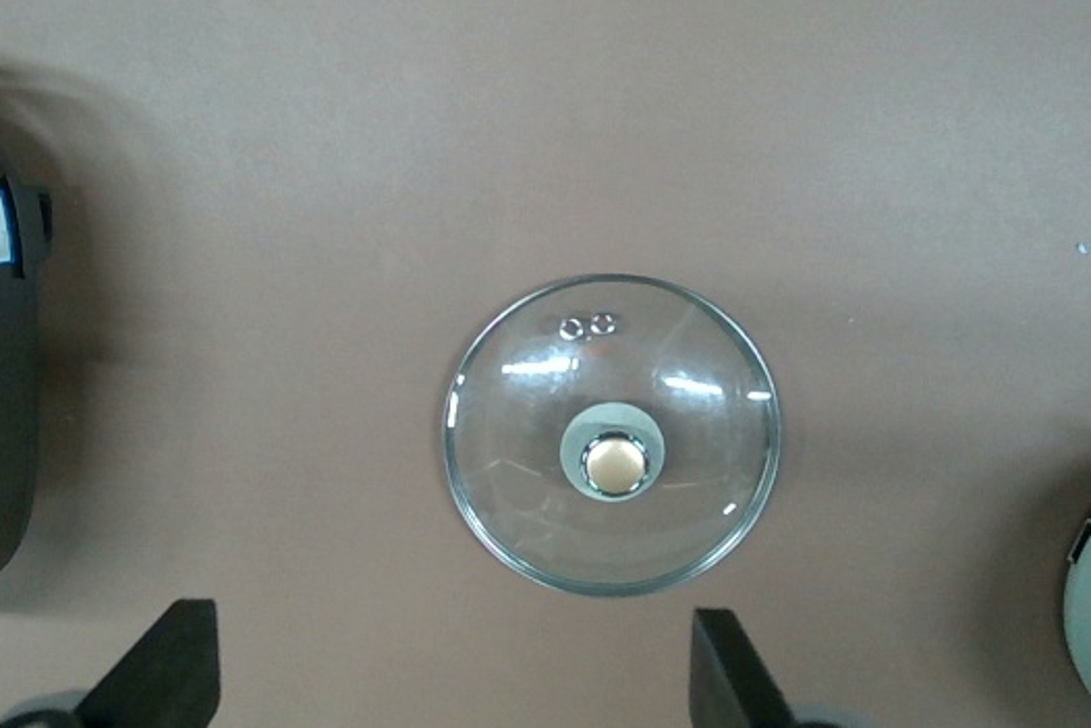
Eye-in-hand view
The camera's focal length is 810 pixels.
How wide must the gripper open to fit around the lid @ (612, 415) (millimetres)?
Maybe 241 millimeters.
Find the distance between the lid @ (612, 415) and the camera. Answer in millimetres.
Its depth is about 550 millimeters.
